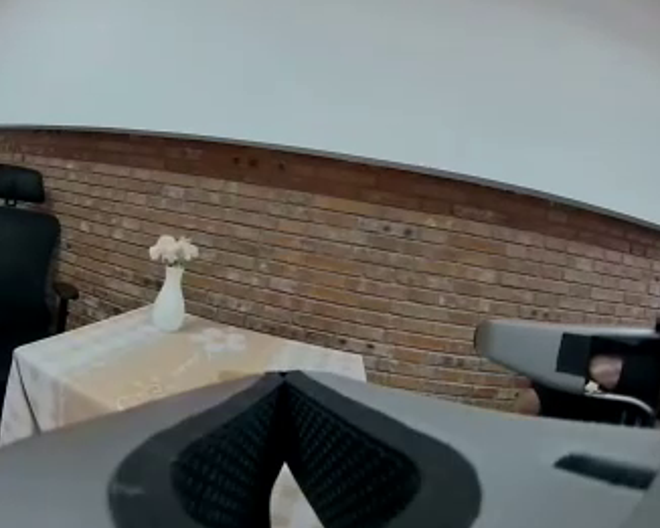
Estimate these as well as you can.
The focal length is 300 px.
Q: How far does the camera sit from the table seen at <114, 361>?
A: 612 millimetres
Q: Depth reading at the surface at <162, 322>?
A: 858 millimetres
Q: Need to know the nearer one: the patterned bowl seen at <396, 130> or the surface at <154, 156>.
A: I can't answer that: there isn't a patterned bowl in the photo.
